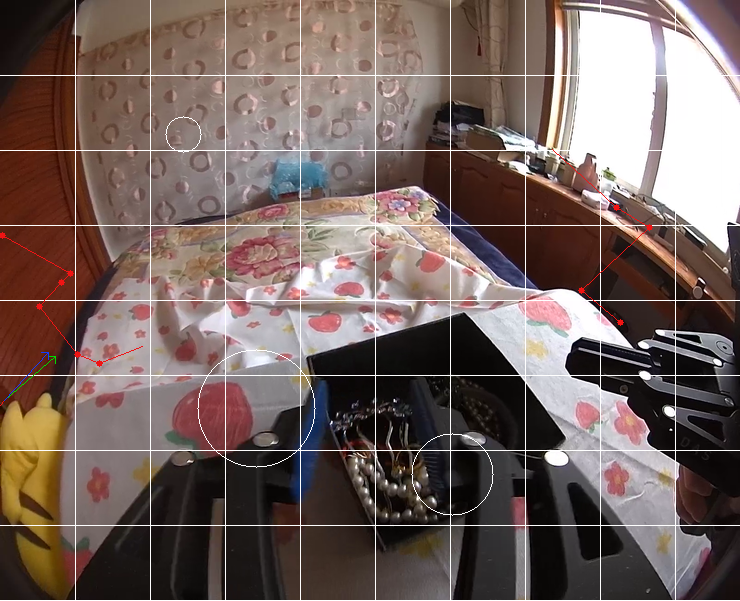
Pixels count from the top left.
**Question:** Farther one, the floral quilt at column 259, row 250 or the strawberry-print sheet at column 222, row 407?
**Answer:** floral quilt

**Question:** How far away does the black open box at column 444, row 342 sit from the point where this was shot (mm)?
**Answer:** 213

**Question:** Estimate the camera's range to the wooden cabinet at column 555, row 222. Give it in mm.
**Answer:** 1103

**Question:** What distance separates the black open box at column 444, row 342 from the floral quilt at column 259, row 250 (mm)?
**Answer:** 874

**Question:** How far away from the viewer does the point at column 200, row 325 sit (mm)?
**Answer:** 557

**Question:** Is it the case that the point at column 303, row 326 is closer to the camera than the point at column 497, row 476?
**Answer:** No

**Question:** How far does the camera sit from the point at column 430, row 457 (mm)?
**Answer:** 79

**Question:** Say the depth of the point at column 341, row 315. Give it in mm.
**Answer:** 675

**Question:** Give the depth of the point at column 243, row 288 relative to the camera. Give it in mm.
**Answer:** 733

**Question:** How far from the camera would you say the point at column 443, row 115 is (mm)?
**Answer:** 1638

